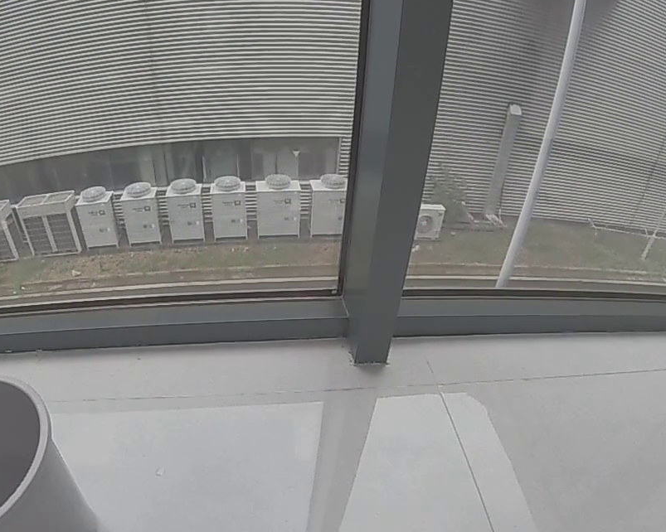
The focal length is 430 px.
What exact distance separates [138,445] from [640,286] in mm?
1272

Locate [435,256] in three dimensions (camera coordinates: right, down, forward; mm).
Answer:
(217, -24, 930)

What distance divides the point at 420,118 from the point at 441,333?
48.9 cm

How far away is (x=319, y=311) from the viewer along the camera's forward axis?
0.868 metres

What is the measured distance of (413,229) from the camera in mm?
677

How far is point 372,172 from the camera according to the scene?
2.233 ft

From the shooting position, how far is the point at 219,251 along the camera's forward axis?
85.1 centimetres

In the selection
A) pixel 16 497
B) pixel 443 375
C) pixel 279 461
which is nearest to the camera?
pixel 16 497

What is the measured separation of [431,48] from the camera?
0.541 meters

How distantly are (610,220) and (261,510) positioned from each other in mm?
978

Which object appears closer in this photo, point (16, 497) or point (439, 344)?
point (16, 497)

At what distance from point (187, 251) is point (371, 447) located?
514mm

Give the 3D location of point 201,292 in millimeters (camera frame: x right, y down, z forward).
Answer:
(-275, 51, 882)

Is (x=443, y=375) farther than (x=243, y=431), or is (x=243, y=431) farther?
(x=443, y=375)

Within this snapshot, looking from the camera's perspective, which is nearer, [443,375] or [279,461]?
[279,461]

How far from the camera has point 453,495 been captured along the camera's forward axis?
589mm

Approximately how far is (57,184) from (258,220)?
1.265 ft

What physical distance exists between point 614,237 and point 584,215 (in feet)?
0.427

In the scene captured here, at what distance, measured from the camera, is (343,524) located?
0.534 m

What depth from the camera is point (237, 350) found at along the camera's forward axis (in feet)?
2.701

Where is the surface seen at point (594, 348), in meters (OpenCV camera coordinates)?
(0.623, 0.167, 0.940)

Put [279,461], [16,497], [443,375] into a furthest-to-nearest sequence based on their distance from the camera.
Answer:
[443,375] > [279,461] > [16,497]

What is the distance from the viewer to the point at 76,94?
2.088ft
